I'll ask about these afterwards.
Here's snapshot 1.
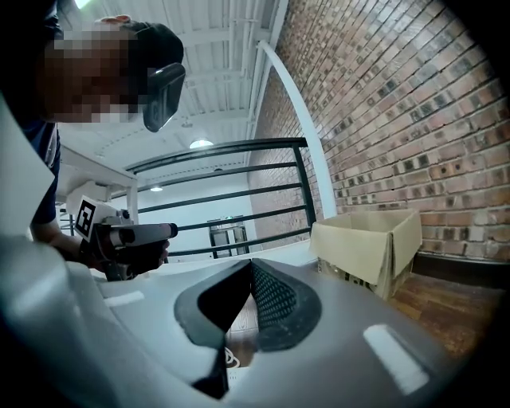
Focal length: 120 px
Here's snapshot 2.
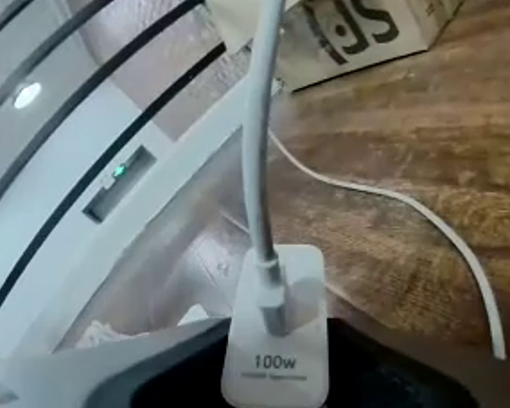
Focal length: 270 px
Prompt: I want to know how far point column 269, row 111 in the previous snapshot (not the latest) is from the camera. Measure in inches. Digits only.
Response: 70.1

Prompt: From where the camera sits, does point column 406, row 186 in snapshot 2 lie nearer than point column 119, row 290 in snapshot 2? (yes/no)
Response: Yes.

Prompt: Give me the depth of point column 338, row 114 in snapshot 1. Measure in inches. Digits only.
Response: 23.6

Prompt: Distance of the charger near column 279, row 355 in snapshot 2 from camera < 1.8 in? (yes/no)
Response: No.

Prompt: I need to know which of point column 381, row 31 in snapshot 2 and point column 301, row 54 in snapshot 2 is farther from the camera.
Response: point column 301, row 54 in snapshot 2

